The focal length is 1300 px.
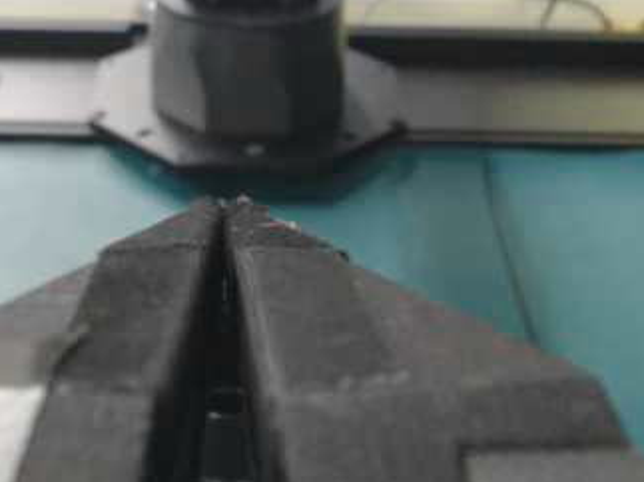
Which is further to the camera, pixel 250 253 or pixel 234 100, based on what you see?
pixel 234 100

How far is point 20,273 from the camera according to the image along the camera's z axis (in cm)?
68.7

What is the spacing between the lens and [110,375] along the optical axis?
0.096m

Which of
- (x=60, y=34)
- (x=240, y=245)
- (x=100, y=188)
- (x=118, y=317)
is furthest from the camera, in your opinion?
(x=60, y=34)

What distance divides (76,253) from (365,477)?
64.1 cm

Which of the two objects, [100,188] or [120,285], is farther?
[100,188]

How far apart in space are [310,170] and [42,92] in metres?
0.214

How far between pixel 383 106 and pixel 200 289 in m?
0.711

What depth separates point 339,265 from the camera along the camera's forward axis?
0.121 metres

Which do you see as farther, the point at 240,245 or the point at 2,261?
the point at 2,261

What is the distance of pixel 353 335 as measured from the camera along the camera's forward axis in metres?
0.102

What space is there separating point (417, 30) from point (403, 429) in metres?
0.866

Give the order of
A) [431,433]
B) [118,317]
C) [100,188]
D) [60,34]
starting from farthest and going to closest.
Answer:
[60,34], [100,188], [118,317], [431,433]

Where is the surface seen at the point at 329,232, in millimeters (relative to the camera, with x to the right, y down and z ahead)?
(4, -5, 736)

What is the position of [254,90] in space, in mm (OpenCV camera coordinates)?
(-39, -88, 752)

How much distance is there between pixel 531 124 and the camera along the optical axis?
857 millimetres

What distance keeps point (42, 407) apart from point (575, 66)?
88.2cm

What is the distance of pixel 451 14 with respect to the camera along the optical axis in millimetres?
1128

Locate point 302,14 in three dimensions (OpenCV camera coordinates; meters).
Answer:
(-0.011, -0.129, 0.737)

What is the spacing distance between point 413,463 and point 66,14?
1.065 m

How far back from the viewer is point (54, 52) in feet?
3.021

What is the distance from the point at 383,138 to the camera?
2.654 feet

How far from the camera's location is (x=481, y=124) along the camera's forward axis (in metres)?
0.854
